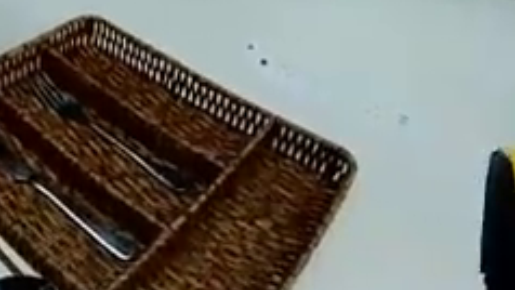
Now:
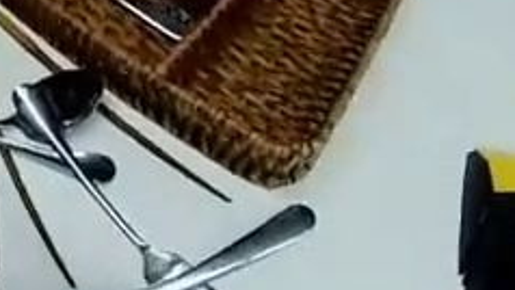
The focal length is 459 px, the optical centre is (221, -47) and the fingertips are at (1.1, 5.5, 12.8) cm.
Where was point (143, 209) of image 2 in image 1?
out of view
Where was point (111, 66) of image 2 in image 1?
[63, 283]
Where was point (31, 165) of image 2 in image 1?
out of view
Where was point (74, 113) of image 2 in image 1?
out of view
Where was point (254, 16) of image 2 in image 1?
[191, 241]
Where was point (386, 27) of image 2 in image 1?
[310, 252]
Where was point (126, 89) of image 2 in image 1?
out of view
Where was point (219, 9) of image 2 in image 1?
[158, 245]
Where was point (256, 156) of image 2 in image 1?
out of view
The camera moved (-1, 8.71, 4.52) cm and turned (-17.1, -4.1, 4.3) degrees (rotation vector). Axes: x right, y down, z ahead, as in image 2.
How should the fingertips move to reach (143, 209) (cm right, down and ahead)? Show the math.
In image 1: out of view, so can't triangulate
Estimated depth ≈ 23.2 cm
Right of the camera ≈ -4.6 cm
Down from the camera ≈ 14.8 cm
From the fingertips = (right, down, depth) − fingertips = (-4.6, 14.8, 23.2) − (1.1, 5.5, 12.8) = (-5.7, 9.3, 10.4) cm
Would the fingertips close on that exact spot? no
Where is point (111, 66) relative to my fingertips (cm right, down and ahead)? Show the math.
In image 1: (63, 283)
Lens distortion: too large to triangulate
Estimated depth ≈ 26.9 cm
Right of the camera ≈ -6.8 cm
Down from the camera ≈ 6.9 cm
From the fingertips = (right, down, depth) − fingertips = (-6.8, 6.9, 26.9) − (1.1, 5.5, 12.8) = (-7.9, 1.4, 14.1) cm
Would the fingertips close on that exact spot? no
